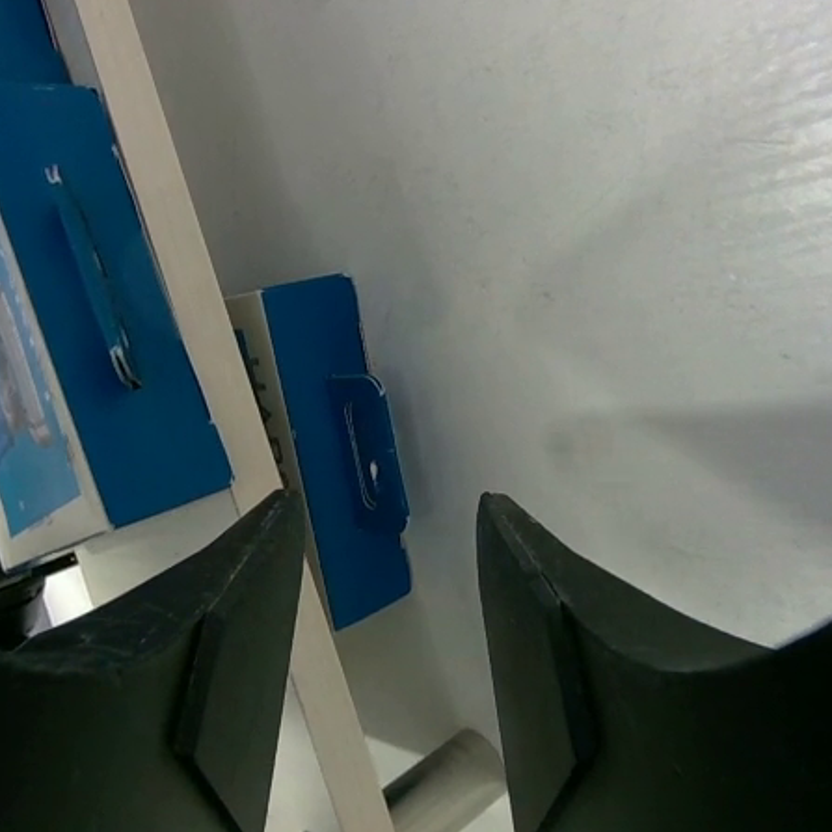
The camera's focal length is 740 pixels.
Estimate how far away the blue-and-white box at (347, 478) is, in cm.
24.3
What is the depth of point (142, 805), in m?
0.06
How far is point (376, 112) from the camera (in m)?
0.21
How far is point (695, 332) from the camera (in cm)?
15.0
